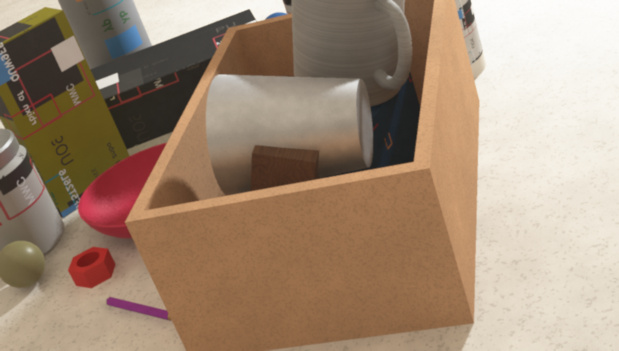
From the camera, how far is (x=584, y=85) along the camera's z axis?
85.5 centimetres

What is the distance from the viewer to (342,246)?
0.62 metres

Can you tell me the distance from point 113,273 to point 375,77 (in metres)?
0.27

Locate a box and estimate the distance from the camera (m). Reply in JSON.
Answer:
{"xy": [56, 107], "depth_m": 0.913}

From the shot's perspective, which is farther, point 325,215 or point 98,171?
point 98,171

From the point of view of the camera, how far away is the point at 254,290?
654mm

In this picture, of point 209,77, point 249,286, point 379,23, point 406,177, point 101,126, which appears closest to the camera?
point 406,177

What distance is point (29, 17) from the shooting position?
2.979 feet

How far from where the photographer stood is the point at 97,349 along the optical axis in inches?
29.26

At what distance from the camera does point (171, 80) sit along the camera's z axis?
1.01 metres

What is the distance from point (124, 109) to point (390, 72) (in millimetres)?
352

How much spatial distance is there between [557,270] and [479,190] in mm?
124

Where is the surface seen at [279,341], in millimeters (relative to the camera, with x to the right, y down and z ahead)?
(-20, 112, 674)

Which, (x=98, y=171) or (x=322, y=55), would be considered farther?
(x=98, y=171)

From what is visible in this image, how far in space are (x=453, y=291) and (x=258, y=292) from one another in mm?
127

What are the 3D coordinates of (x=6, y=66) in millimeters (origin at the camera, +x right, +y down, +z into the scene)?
(-266, -96, 875)

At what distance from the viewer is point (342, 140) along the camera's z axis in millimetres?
667

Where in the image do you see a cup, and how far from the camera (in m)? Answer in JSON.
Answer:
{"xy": [286, 123], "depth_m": 0.668}

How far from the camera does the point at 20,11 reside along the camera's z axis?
1.61m
